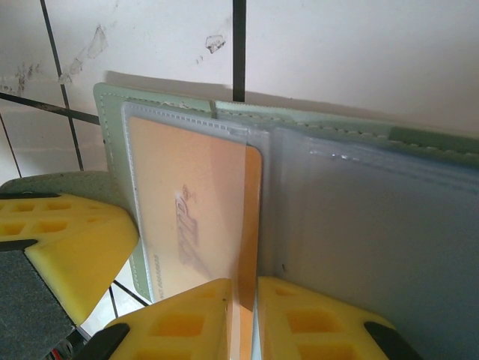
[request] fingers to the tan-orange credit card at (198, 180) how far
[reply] About 3.8 cm.
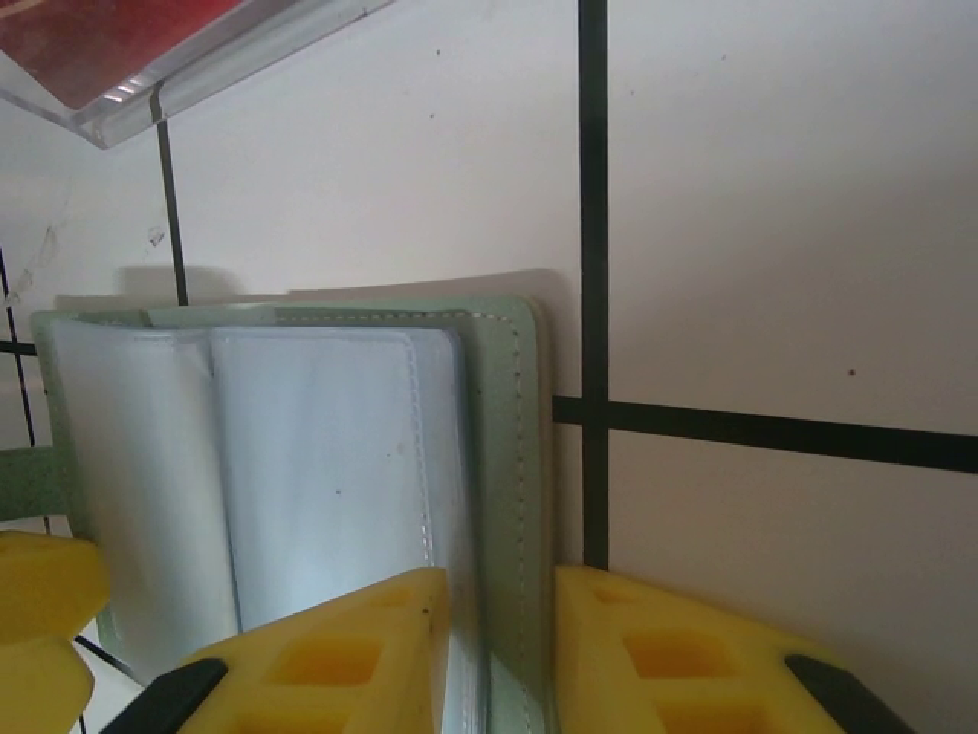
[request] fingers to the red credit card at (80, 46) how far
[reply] About 12.3 cm.
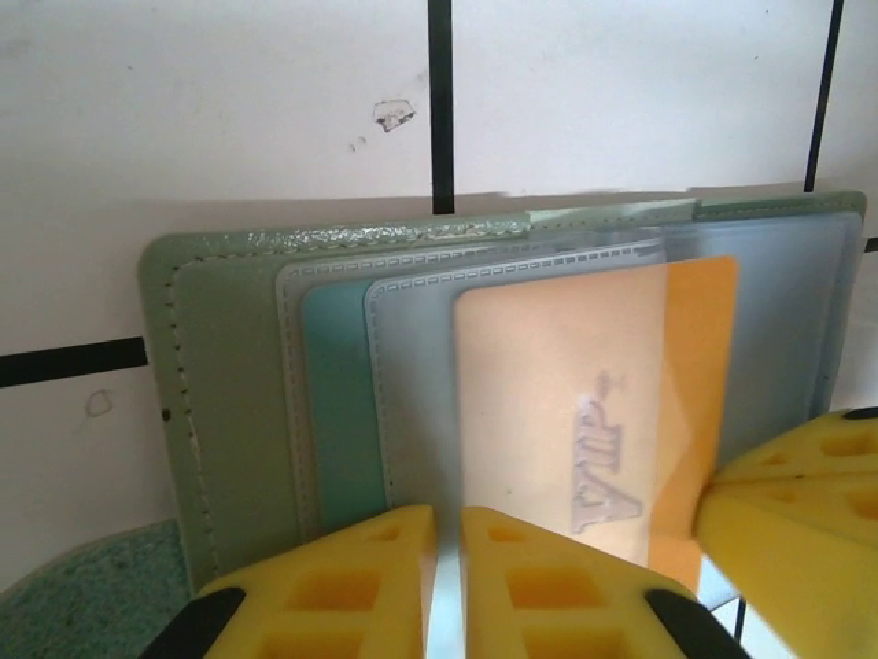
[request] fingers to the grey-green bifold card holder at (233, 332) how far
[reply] About 4.9 cm.
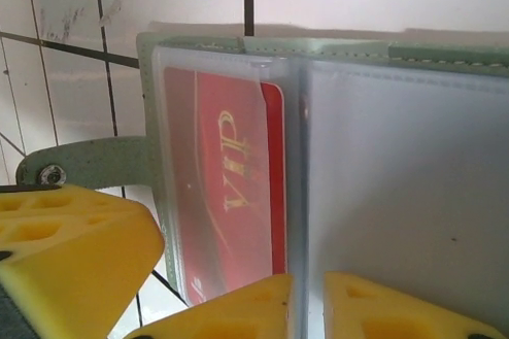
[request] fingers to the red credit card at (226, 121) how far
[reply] About 4.6 cm.
